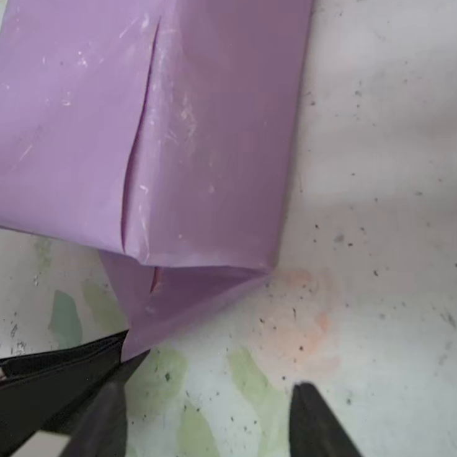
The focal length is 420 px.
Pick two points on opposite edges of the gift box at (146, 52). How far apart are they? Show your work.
Real size ≈ 15.1 cm
Edge pixels: (0, 32), (301, 75)
Apparent size = √((301 − 0)² + (75 − 32)²) = 304 px
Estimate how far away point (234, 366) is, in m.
0.190
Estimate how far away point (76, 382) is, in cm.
18.1
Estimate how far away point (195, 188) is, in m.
0.141
